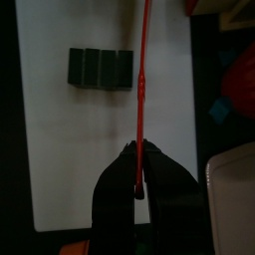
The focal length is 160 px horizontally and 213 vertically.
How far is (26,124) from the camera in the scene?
0.772 ft

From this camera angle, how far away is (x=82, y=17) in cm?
22.6

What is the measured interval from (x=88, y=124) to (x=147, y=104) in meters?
0.090

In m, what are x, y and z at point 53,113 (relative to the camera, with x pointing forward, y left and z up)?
(0.234, 0.114, 0.017)

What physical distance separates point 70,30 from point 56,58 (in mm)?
37

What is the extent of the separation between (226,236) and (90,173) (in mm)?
217

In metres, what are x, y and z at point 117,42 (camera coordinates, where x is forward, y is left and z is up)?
(0.226, 0.017, 0.093)

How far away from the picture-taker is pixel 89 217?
239mm

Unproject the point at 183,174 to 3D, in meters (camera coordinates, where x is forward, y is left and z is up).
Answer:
(0.081, -0.029, -0.018)

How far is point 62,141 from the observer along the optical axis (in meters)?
0.236

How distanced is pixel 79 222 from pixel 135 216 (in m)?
0.089

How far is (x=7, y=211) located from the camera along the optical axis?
0.800ft

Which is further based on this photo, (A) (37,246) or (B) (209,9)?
(A) (37,246)

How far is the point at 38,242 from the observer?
0.245 m

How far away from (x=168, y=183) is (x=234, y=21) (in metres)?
0.221

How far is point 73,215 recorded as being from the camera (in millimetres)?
241

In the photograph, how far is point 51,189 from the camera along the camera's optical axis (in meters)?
0.240

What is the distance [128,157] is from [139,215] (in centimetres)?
15.5

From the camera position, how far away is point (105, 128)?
0.233 metres
